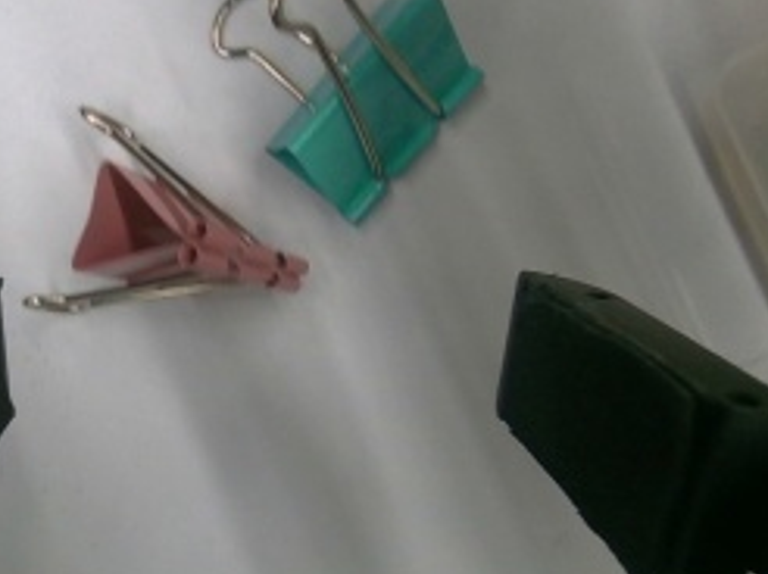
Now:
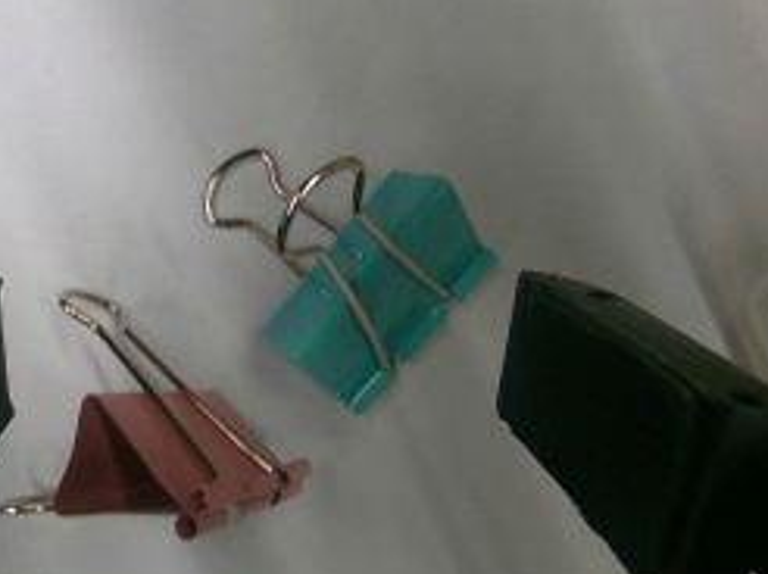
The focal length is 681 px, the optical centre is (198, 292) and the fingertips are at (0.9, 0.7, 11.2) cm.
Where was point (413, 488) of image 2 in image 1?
[406, 299]
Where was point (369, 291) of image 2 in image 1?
[365, 102]
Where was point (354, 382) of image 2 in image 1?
[350, 195]
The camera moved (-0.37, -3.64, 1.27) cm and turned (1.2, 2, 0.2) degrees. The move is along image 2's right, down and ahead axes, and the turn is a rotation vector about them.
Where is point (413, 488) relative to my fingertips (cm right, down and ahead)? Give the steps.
In image 1: (406, 299)
Lens distortion: small
Without the rotation = (406, 299) rotated by (-1.2, -2, -0.2) degrees = (380, 312)
Parallax in y = 312 - 488 = -176 px
Pixels from centre = 312 - 292 = 20 px
Depth = (focal length * move down - pixels from centre * move ahead) / parallax = (681 * (-3.64) - 20 * 1.27) / (-176) = (-2478.84 - 25.4) / (-176) = -2504.24 / (-176) = 14.2 cm
Right of the camera = (x - centre x) * depth / focal length = (413 - 198) * 14.2 / 681 = 4.5 cm
Down from the camera = (y - centre y) * depth / focal length = (488 - 292) * 14.2 / 681 = 4.1 cm
From the fingertips = (right, down, depth) - fingertips = (4.5, 4.1, 14.2) - (0.9, 0.7, 11.2) = (3.6, 3.4, 3.0) cm
Is that point where the fingertips would close? no
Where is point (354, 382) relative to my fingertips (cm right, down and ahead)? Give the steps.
In image 1: (350, 195)
Lens distortion: small
Without the rotation = (350, 195) rotated by (-1.2, -2, -0.2) degrees = (325, 210)
Parallax in y = 210 - 382 = -172 px
Pixels from centre = 210 - 292 = -82 px
Depth = (focal length * move down - pixels from centre * move ahead) / parallax = (681 * (-3.64) - (-82) * 1.27) / (-172) = (-2478.84 - (-104.14)) / (-172) = -2374.7 / (-172) = 13.8 cm
Right of the camera = (x - centre x) * depth / focal length = (354 - 198) * 13.8 / 681 = 3.2 cm
Down from the camera = (y - centre y) * depth / focal length = (382 - 292) * 13.8 / 681 = 1.8 cm
From the fingertips = (right, down, depth) - fingertips = (3.2, 1.8, 13.8) - (0.9, 0.7, 11.2) = (2.3, 1.1, 2.6) cm
Is that point where the fingertips would close? no
